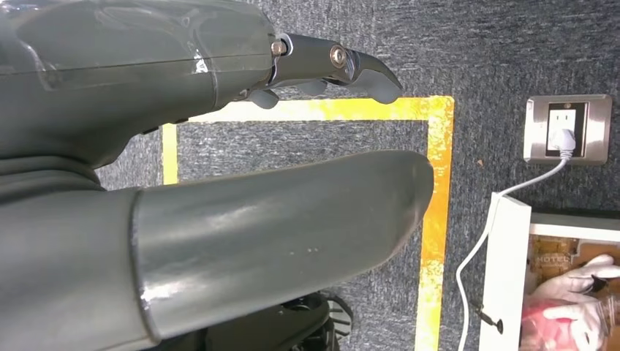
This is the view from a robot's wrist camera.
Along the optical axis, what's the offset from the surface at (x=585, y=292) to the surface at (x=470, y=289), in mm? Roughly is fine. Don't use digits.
one hundred seven millimetres
